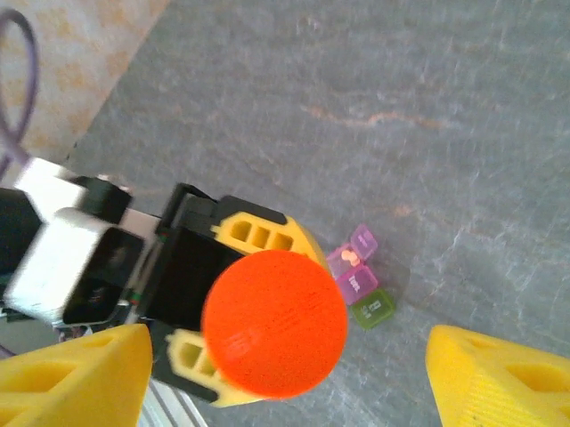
Would you mind estimating how wide the orange cap is (cm)? Just the number.
5.0

What would a ruler say the green box is, lengthwise (cm)? Just the number.
4.1

Which one is more in the foreground, the orange cap or the green box?
orange cap

Looking at the picture, what's the actual width of the green box (cm)? Just the number.
2.8

